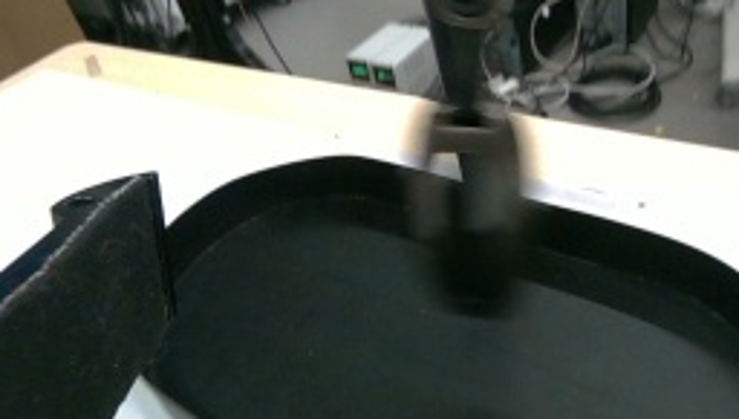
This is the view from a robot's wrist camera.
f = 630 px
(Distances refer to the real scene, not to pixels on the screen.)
(1) From the point at x=183, y=151, how far is the point at x=157, y=293? Use a full sentence.
Solution: The Euclidean distance from the point at x=183, y=151 to the point at x=157, y=293 measures 38.4 cm.
(2) From the point at x=541, y=50, how far is the point at x=717, y=131? Use a full sentence.
Solution: The Euclidean distance from the point at x=541, y=50 to the point at x=717, y=131 measures 53.4 cm.
(3) From the point at x=619, y=192, how far is the point at x=570, y=241? Use a full sentence.
Solution: The Euclidean distance from the point at x=619, y=192 to the point at x=570, y=241 measures 7.9 cm.
(4) Is the point at x=619, y=192 more distant from the camera than 60 cm?
Solution: No.
